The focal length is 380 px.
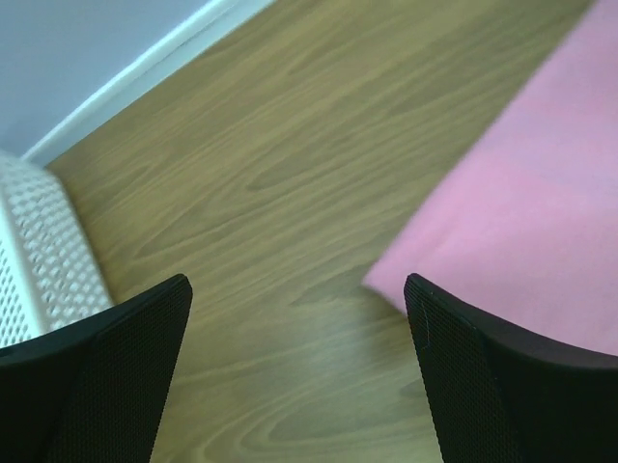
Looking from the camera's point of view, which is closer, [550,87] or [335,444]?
[550,87]

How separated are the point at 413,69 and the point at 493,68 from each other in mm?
48

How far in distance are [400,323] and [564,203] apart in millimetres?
110

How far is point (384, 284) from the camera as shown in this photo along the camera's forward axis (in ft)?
0.741

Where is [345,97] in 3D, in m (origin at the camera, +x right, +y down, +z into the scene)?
(0.023, -0.097, 0.264)

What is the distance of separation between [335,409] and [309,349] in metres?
0.040

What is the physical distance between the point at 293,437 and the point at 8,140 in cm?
42.9

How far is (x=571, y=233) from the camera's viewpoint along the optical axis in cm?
19.2

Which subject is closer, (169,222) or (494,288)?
(494,288)

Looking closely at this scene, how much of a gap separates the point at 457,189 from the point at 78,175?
13.97 inches

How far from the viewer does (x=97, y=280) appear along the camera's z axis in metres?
0.314

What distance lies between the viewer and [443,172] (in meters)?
0.229

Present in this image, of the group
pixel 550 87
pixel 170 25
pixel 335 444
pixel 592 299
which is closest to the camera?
pixel 592 299

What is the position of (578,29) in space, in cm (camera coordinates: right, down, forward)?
(14.8, -11.5, 20.7)

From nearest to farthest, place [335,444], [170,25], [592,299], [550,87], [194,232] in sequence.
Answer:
[592,299] < [550,87] < [335,444] < [194,232] < [170,25]

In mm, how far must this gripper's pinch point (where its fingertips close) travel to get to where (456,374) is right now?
70

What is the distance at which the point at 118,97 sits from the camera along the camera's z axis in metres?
0.369

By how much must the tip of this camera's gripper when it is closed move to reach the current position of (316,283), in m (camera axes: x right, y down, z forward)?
(0.009, 0.015, 0.104)

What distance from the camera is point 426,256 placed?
21.6 centimetres

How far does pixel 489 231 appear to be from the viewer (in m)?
0.203

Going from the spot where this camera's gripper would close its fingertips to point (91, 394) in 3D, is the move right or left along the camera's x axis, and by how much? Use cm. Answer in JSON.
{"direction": "left", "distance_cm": 4.3}

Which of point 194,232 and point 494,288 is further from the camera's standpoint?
point 194,232

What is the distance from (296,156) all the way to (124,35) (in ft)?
0.706

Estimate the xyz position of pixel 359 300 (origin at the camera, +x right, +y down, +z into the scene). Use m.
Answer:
(0.030, 0.040, 0.239)

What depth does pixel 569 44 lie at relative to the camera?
0.681 feet

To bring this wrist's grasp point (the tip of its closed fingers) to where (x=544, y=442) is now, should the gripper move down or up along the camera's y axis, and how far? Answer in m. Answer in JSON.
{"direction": "down", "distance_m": 0.019}

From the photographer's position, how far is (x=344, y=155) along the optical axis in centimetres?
25.8
